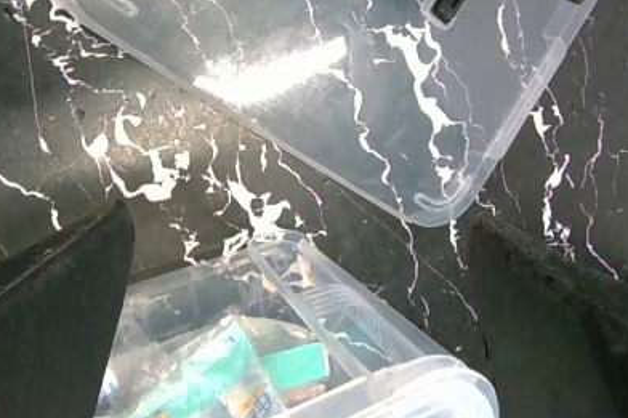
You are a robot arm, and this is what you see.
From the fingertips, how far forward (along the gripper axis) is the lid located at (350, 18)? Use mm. 136 mm
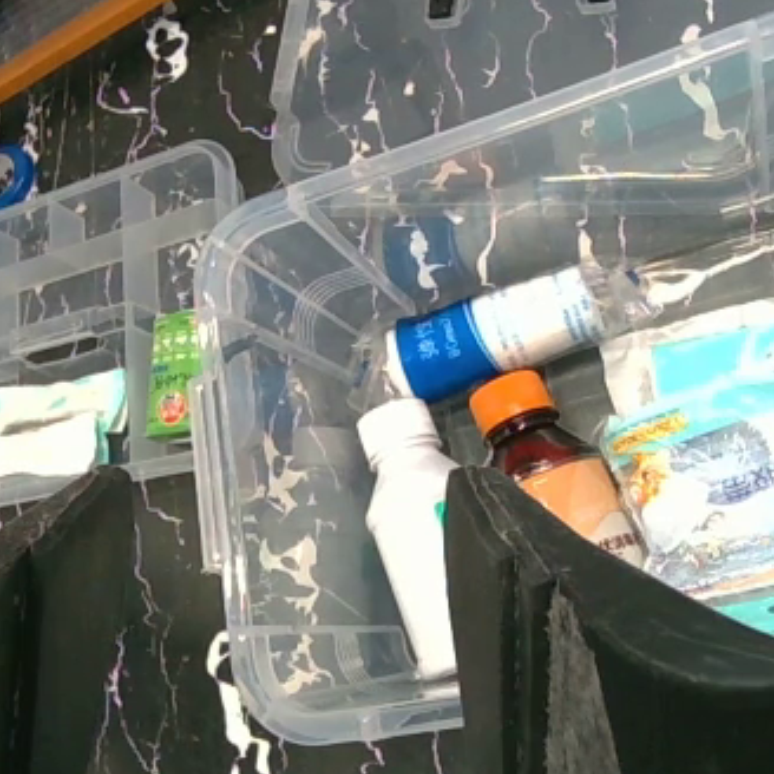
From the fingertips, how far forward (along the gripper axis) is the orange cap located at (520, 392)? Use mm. 127 mm
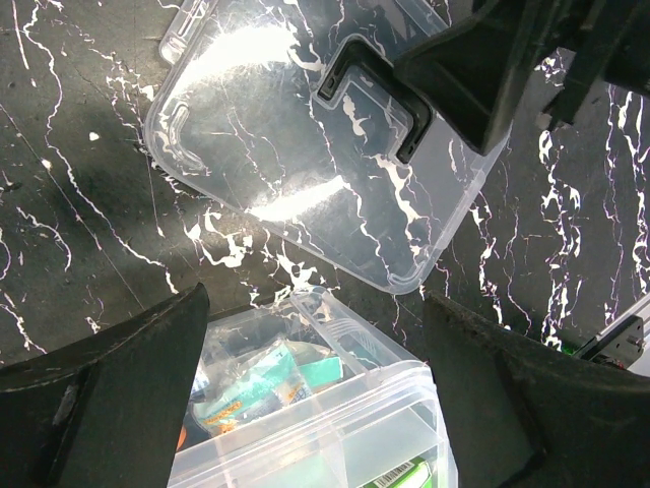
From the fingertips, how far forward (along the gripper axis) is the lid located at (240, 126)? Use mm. 124 mm
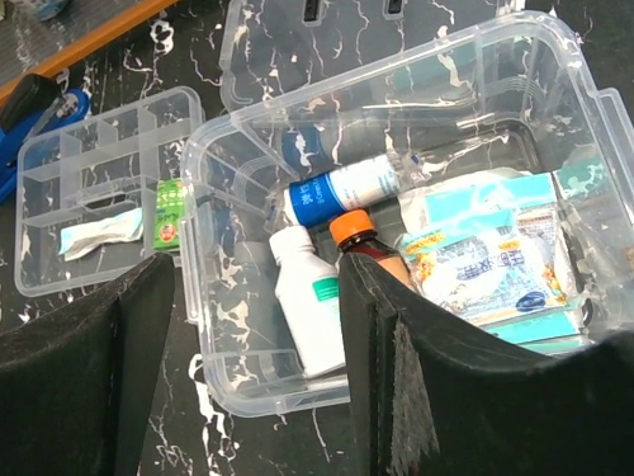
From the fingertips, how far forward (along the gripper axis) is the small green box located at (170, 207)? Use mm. 180 mm
